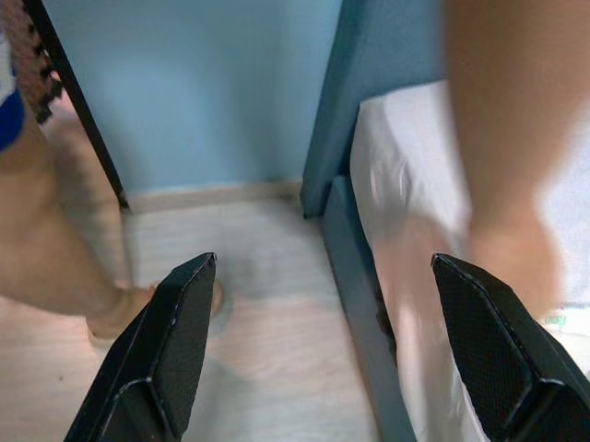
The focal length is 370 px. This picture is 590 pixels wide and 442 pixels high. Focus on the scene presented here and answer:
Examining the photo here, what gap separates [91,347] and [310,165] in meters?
0.571

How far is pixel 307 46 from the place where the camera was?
0.617 meters

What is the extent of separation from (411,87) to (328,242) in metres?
0.384

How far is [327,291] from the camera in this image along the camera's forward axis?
33.71 inches

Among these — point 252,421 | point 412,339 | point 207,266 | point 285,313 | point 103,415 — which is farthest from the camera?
point 285,313

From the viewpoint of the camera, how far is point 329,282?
0.868m

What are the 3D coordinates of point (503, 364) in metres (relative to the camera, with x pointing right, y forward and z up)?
(0.041, 0.074, -0.029)

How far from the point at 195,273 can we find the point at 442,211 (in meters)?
0.436

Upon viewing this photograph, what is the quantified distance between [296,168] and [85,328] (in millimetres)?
553

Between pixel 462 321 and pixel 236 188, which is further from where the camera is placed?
pixel 236 188

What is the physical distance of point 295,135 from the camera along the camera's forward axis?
78.7 cm

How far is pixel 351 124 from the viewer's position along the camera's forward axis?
649 mm

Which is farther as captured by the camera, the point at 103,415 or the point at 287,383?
the point at 287,383

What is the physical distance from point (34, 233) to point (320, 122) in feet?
1.678

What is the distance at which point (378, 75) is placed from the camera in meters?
0.570

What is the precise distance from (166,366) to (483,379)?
0.218 feet

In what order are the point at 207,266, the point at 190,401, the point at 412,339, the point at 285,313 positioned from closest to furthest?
the point at 190,401, the point at 207,266, the point at 412,339, the point at 285,313

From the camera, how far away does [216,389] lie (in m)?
0.715

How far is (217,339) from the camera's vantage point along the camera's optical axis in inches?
30.09

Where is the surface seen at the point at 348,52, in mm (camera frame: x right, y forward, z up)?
(77, 553, 245)

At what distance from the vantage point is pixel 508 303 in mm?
81

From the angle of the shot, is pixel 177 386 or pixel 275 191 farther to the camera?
pixel 275 191

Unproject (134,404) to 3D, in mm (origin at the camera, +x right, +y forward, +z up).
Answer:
(-28, 65, -33)
